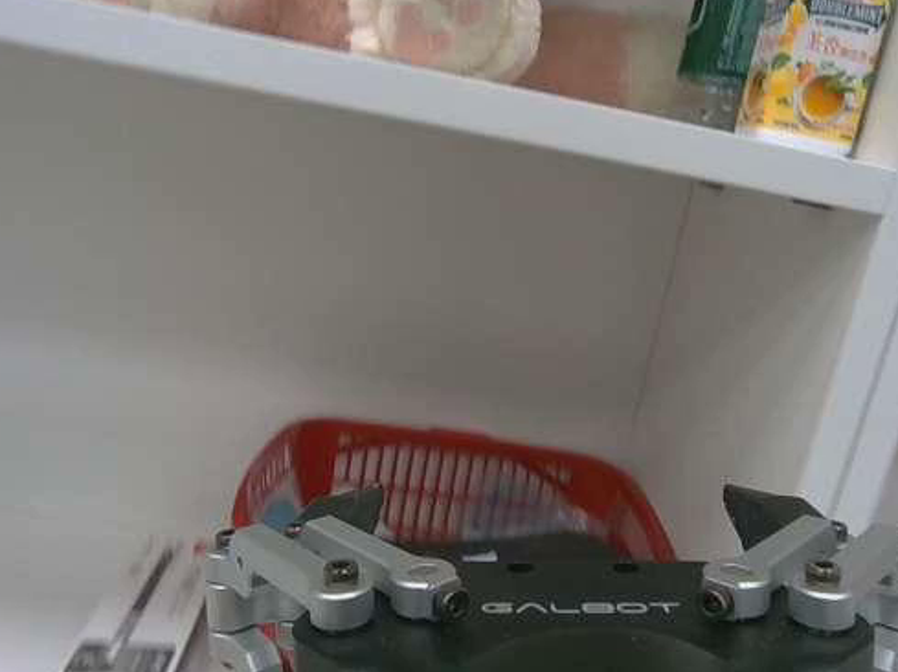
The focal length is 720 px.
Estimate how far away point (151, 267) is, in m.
0.48
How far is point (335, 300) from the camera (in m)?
0.50
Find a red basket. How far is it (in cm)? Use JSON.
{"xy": [458, 485], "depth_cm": 53.4}
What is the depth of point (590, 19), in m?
0.43
